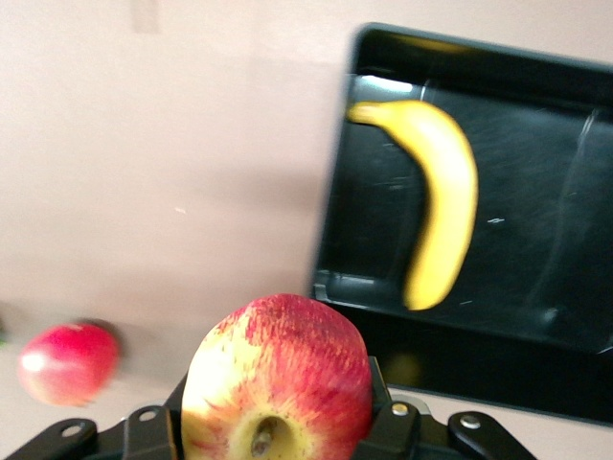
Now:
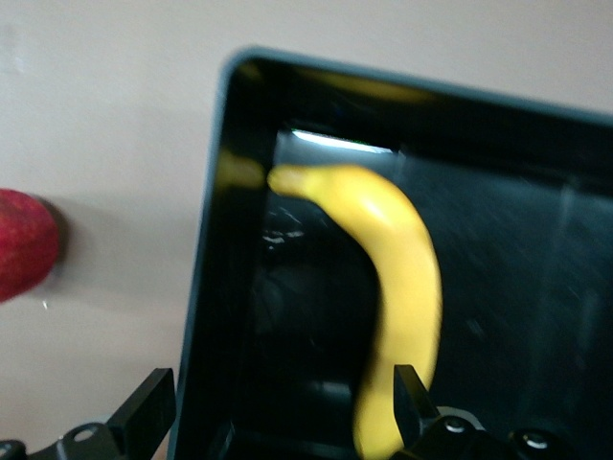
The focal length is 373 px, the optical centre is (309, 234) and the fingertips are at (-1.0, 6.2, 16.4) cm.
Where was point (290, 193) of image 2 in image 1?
[364, 120]
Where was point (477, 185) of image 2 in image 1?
[505, 114]
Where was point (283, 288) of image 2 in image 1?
[360, 191]
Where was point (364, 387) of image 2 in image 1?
[418, 258]
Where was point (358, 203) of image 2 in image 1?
[422, 129]
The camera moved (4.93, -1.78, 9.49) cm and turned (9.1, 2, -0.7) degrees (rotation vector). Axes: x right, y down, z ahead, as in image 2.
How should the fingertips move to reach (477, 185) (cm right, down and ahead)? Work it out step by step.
Same point in image 1: (505, 114)
Lens distortion: small
Corrected for the turn = (505, 114) rotated by (-9.1, -2, 0.7) degrees = (483, 180)
Shift in x = 483 - 477 = 6 px, too small to triangulate
Estimated depth ~ 23.3 cm
Right of the camera = (x - centre x) * depth / focal length = (477 - 309) * 23.3 / 373 = 10.5 cm
Down from the camera = (y - centre y) * depth / focal length = (185 - 234) * 23.3 / 373 = -3.1 cm
From the fingertips = (right, down, depth) - fingertips = (10.5, -3.1, 23.3) - (-1.0, 6.2, 16.4) = (11.5, -9.3, 6.9) cm
If I closed now, would that point be between the fingertips? no
